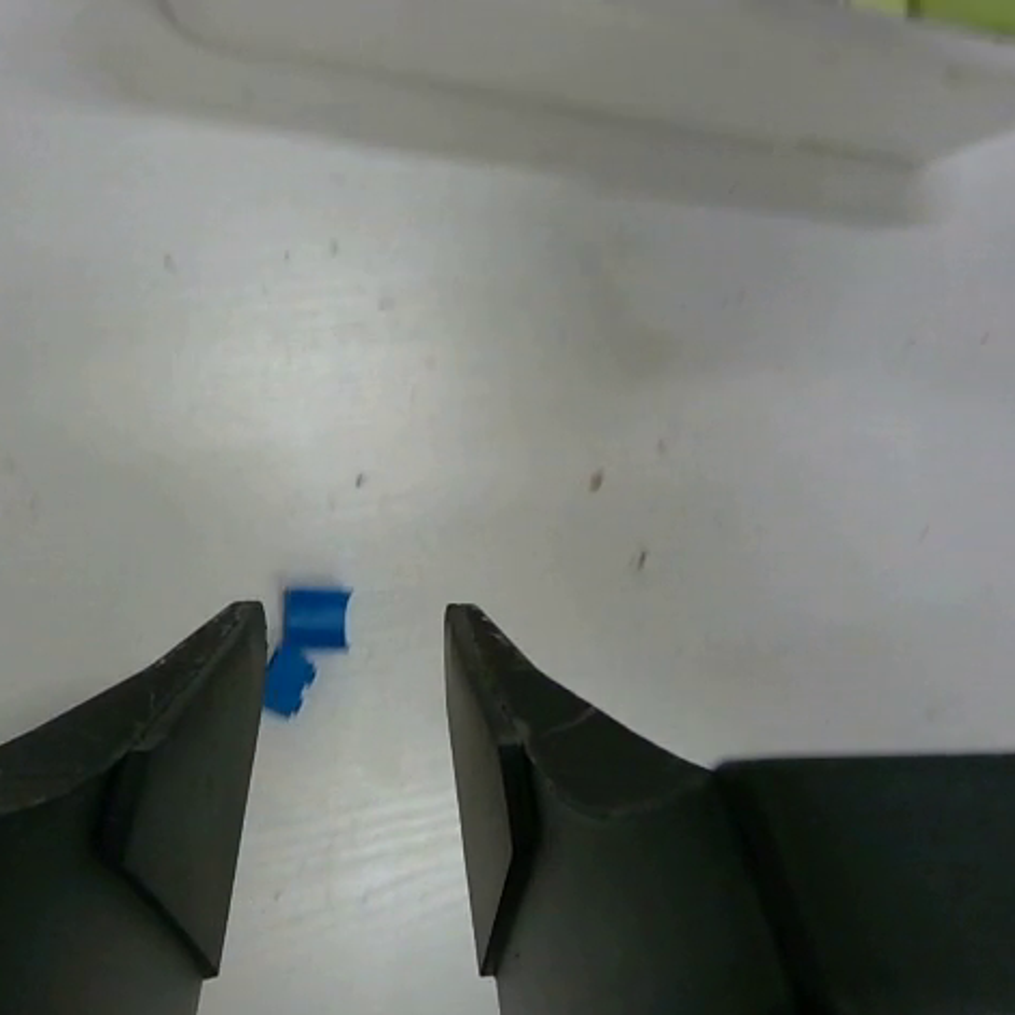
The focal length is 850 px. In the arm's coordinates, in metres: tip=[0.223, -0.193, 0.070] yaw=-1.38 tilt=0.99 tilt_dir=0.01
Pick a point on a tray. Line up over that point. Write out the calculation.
Tray: at (569, 87)
Spot straight below the gripper: (305, 612)
Offset right in the picture ≈ 0.072 m
Offset up in the picture ≈ 0.144 m
Picture right, in the arm's axes = (cos(yaw), sin(yaw)) = (cos(-1.38), sin(-1.38)) = (0.190, -0.982)
Picture up, in the arm's axes = (-sin(yaw), cos(yaw)) = (0.982, 0.190)
Move = offset right × picture right + offset up × picture up = 0.072 × (0.190, -0.982) + 0.144 × (0.982, 0.190) = (0.155, -0.043) m
Target = tip + move = (0.223, -0.193) + (0.155, -0.043) = (0.378, -0.236) m
Distance to move = √(0.155² + (-0.043)²) = 0.161 m
Lined up already (within 0.02 m)? 0.161 ≥ 0.02, so no
